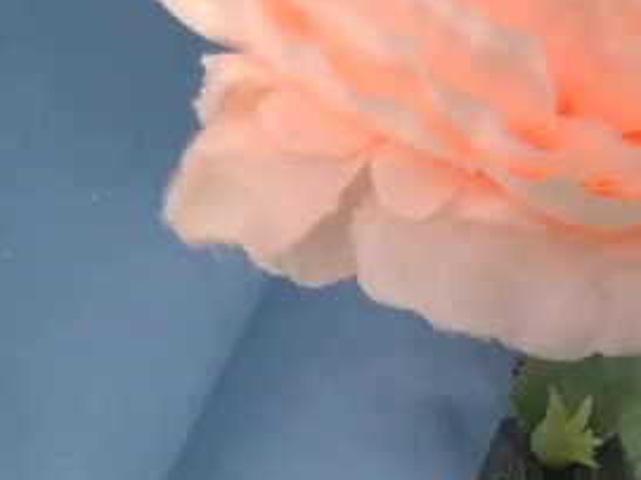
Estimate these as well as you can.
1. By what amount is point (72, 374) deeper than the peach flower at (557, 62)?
0.10 m
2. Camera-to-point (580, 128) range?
0.09 m
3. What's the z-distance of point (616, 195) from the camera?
0.09 m
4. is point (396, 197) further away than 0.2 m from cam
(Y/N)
N
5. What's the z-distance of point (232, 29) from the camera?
0.09 m
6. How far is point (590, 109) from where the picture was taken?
0.09 m
